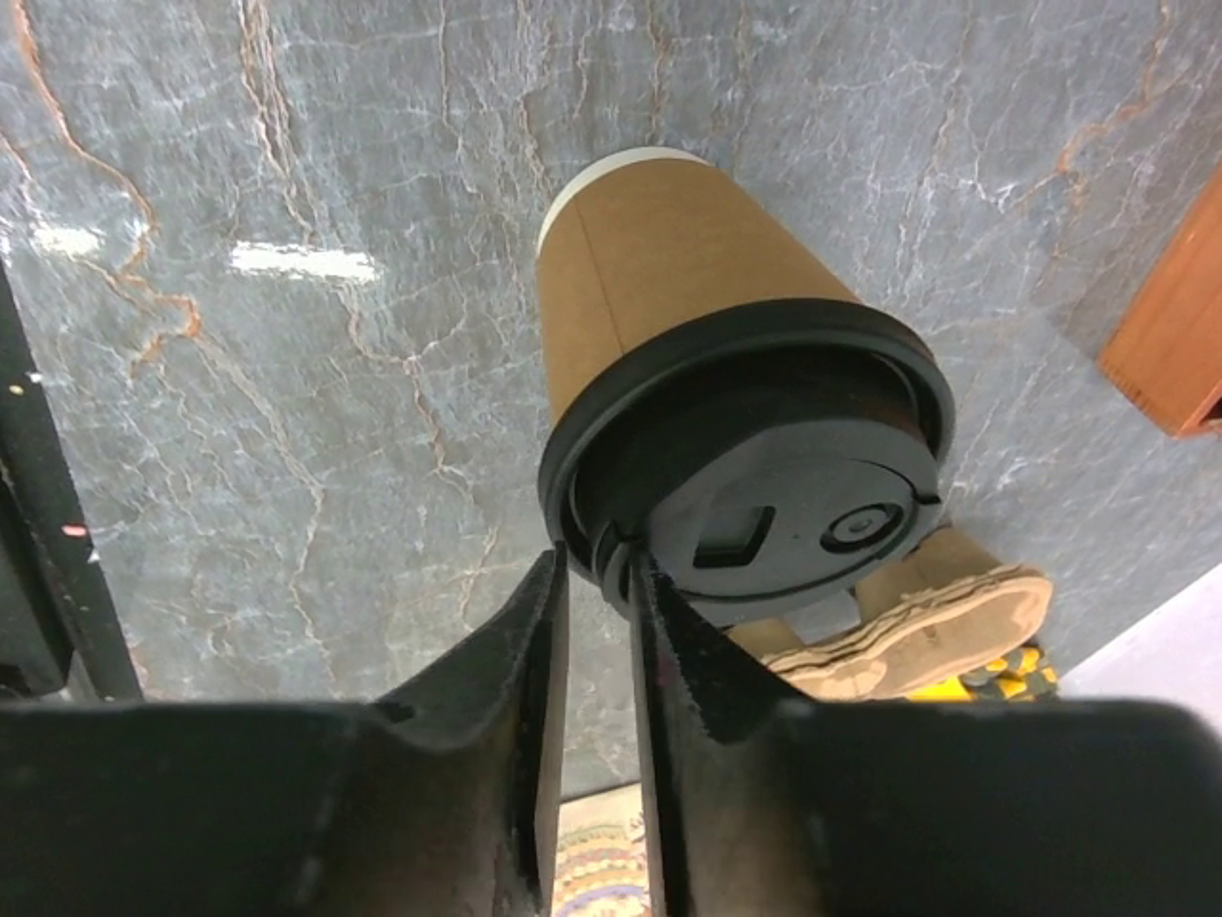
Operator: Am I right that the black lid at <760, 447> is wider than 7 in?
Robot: no
